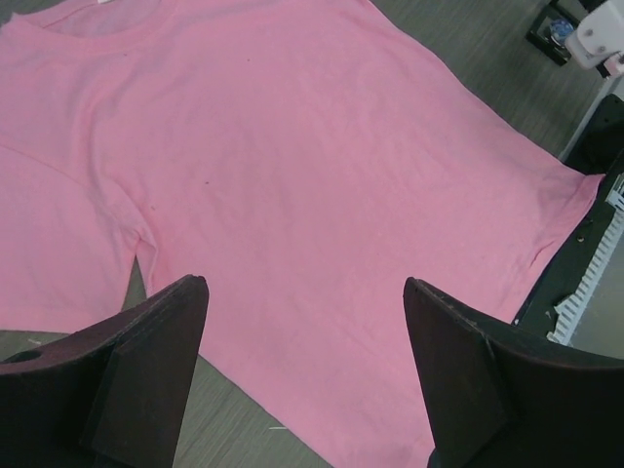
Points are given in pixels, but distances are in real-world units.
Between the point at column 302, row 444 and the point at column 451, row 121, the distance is 41.5 cm.
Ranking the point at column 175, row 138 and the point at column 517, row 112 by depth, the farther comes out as the point at column 517, row 112.
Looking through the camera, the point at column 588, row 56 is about 37.6 cm away.
